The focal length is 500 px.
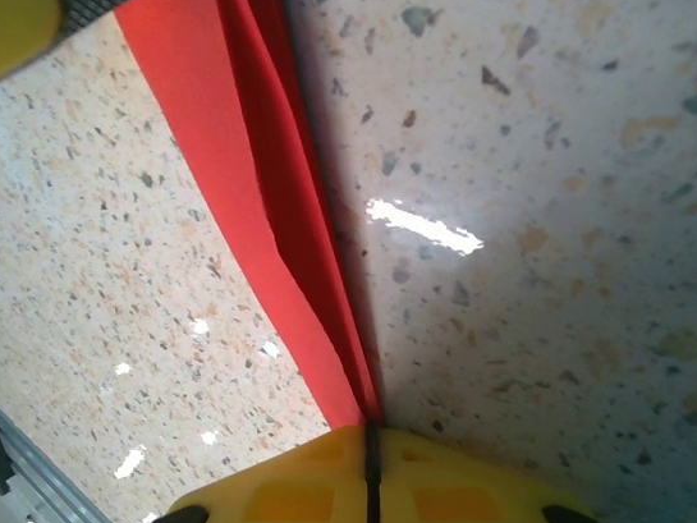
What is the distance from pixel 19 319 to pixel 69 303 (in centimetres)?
5.7

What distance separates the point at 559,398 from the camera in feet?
0.220

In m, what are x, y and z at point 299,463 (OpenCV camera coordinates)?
(-0.007, 0.030, 0.074)

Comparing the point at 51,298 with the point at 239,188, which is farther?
the point at 51,298

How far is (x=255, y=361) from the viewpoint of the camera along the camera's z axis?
109 millimetres

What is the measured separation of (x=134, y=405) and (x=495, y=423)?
12.7cm

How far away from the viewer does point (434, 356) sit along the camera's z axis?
78mm

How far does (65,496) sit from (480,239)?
0.293 metres

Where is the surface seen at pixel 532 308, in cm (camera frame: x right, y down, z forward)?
(2.4, 0.6, 6.5)

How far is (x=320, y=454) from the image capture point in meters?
0.078

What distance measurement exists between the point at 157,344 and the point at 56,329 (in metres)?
0.067

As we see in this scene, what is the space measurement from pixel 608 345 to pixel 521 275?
0.013m

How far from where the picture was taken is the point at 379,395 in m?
0.089

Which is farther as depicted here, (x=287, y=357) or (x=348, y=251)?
(x=287, y=357)

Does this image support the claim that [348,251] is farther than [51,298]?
No

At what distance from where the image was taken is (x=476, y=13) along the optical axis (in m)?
0.055

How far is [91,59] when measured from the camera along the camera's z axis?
0.103m

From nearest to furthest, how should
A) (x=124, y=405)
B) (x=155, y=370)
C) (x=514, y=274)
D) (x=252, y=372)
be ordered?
1. (x=514, y=274)
2. (x=252, y=372)
3. (x=155, y=370)
4. (x=124, y=405)

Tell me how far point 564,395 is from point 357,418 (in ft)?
0.127

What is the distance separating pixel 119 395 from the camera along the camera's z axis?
0.165m

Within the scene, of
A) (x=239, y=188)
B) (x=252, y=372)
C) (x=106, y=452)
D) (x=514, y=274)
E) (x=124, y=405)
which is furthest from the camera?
(x=106, y=452)

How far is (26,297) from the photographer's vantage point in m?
0.184

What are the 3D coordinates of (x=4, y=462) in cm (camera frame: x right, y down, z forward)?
(-21.9, 12.8, 32.2)
